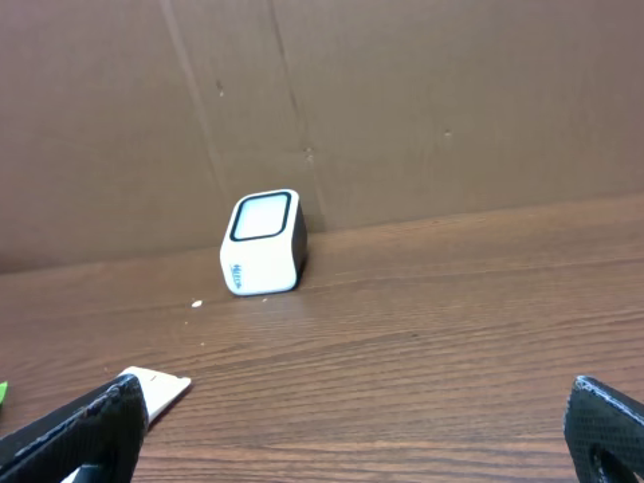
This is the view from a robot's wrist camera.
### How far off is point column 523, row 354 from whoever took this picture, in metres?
Roughly 0.345 metres.

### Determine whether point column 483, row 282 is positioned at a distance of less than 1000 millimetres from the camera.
Yes.

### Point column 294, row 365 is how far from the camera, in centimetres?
Roughly 40.4 centimetres.

